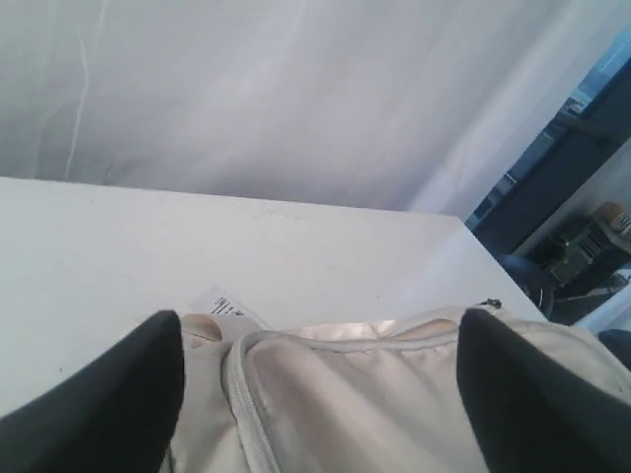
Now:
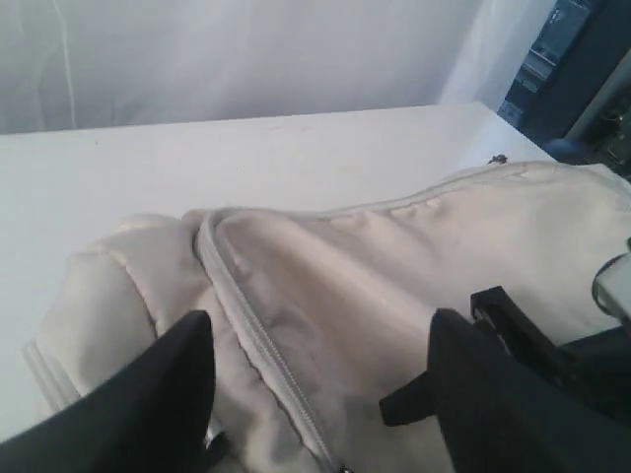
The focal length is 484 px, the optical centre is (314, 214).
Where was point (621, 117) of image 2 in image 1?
[567, 243]
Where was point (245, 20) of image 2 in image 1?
[264, 106]
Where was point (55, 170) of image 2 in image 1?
[44, 221]
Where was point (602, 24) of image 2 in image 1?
[562, 157]
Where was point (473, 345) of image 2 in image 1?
on the gripper
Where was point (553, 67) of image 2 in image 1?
[513, 184]
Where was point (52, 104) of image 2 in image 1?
[52, 148]
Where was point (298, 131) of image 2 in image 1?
[289, 216]
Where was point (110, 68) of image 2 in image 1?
[121, 124]
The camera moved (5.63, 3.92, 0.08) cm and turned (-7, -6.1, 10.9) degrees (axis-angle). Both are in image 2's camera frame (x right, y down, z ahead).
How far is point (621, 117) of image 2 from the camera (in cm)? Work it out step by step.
In image 1: (567, 243)
Lens distortion: small
Without the rotation = (567, 243) rotated by (7, 6.1, -10.9) degrees = (634, 127)
Parallax in x = 634 - 621 = 13 px
Pixels from centre = 634 - 314 = 320 px
Depth = (focal length * move right - pixels from centre * move ahead) / parallax = (484 * 5.63 - 320 * 0.08) / 13 = (2724.92 - 25.6) / 13 = 2699.32 / 13 = 207.6 cm
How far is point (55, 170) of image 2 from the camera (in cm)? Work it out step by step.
In image 1: (44, 221)
Lens distortion: small
Without the rotation = (44, 221) rotated by (7, 6.1, -10.9) degrees = (108, 207)
Parallax in x = 108 - 55 = 53 px
Pixels from centre = 108 - 314 = -206 px
Depth = (focal length * move right - pixels from centre * move ahead) / parallax = (484 * 5.63 - (-206) * 0.08) / 53 = (2724.92 - (-16.48)) / 53 = 2741.4 / 53 = 51.7 cm
